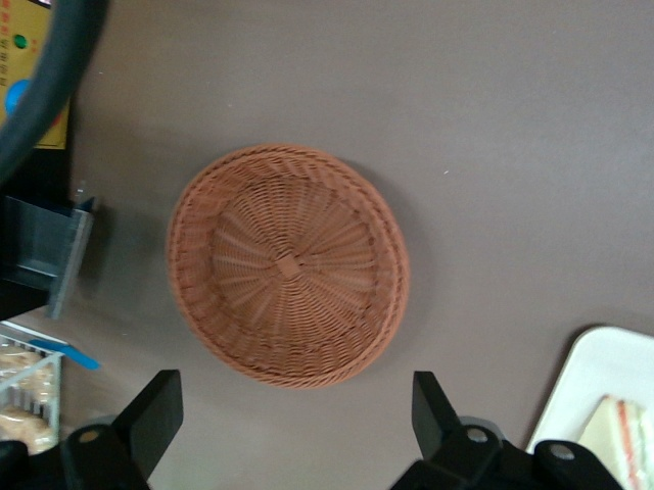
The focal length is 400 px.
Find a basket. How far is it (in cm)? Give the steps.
Pixel: (289, 260)
Opposite edges: (288, 145), (288, 386)
Size in pixels = 386 − 145 = 241 px
Actual size ≈ 28.7 cm
Distance from the camera = focal length × actual size / size in pixels = 400 × 28.7 / 241 = 47.6 cm
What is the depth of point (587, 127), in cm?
39.8
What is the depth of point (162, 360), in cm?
59.7
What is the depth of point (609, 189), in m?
0.407
